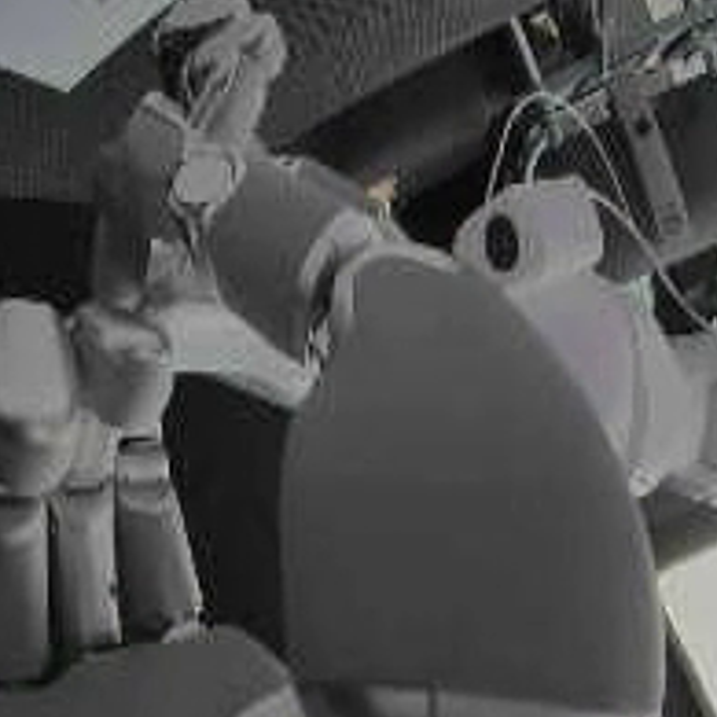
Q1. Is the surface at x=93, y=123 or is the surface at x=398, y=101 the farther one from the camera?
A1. the surface at x=398, y=101

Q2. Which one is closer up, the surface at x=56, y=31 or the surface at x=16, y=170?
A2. the surface at x=56, y=31

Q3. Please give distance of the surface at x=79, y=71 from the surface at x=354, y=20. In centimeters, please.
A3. approximately 25.5 centimetres

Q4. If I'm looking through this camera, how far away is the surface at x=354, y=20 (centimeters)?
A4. approximately 42.1 centimetres

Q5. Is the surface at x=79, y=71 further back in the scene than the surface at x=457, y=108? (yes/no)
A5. no

